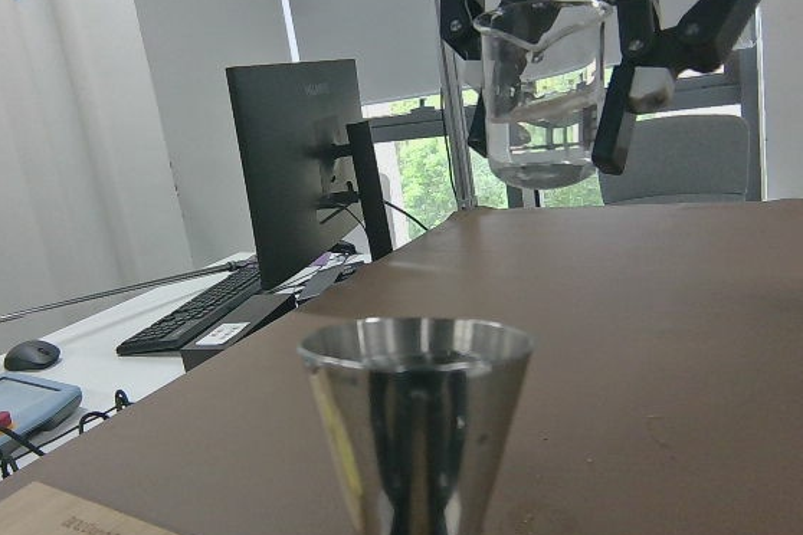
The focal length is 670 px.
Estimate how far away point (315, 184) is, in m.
1.124
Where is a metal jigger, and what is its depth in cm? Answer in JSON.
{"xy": [415, 394], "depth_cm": 11.2}
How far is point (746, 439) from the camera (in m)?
0.493
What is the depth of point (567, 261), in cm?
97.7
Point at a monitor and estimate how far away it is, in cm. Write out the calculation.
Pixel: (310, 167)
Edges: (292, 63), (324, 250)
Size in the image = √((324 − 292)² + (250 − 63)²) = 190 px
Real size ≈ 31.1 cm
Distance = focal length × real size / size in the image = 670 × 31.1 / 190 = 109.7 cm
